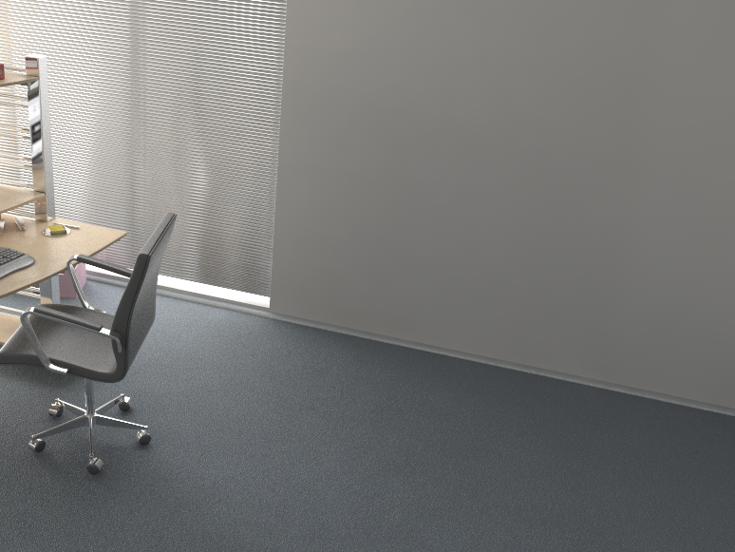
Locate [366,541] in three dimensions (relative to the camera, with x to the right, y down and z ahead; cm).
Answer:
(-1, 107, 342)

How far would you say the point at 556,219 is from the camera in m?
4.47

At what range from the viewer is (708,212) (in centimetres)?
427

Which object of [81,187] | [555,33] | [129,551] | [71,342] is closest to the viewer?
[129,551]

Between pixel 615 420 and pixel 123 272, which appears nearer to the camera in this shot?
pixel 123 272

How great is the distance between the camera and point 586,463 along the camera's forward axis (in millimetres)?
4074

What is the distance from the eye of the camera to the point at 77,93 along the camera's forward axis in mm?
4954

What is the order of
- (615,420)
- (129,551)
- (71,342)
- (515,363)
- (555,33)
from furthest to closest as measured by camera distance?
1. (515,363)
2. (615,420)
3. (555,33)
4. (71,342)
5. (129,551)

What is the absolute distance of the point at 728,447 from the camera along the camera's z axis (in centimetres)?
433

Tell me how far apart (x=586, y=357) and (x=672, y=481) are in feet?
2.93

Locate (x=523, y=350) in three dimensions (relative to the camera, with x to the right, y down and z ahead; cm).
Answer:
(88, 42, 480)

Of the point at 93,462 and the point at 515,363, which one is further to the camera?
the point at 515,363

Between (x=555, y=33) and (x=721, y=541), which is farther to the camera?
(x=555, y=33)

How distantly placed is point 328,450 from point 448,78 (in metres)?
1.96

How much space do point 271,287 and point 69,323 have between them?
1867 millimetres

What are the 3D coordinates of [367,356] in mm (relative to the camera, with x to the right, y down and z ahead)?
(1, 458, 4790)

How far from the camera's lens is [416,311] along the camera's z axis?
487 centimetres

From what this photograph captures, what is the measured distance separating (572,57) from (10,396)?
321cm

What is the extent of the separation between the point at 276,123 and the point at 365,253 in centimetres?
89

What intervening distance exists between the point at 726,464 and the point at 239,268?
9.39 ft

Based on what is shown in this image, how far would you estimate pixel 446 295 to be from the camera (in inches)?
189

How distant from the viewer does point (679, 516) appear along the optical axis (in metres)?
3.78

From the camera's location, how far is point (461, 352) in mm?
4888
